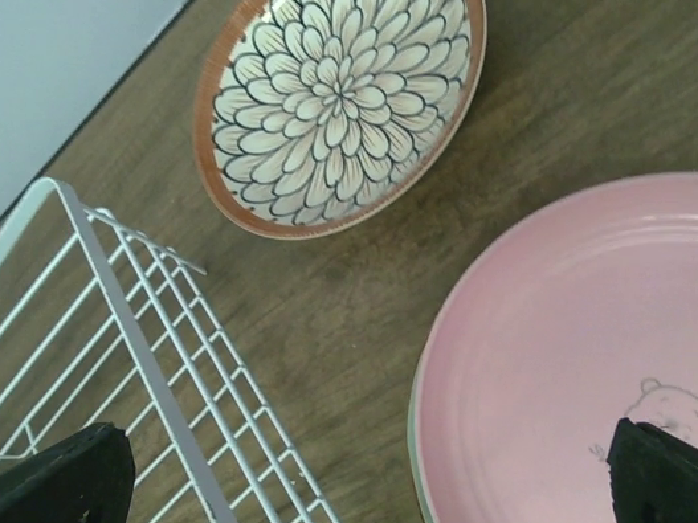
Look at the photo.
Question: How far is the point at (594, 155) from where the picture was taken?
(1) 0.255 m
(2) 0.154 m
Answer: (1) 0.255 m

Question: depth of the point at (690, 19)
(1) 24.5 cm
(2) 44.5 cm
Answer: (1) 24.5 cm

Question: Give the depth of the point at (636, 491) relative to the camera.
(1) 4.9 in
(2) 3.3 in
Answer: (2) 3.3 in

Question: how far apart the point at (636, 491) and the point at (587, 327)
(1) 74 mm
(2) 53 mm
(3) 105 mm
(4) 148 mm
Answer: (4) 148 mm

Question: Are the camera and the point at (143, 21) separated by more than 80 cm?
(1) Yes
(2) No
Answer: (2) No

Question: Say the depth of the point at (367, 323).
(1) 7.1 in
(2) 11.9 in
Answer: (2) 11.9 in

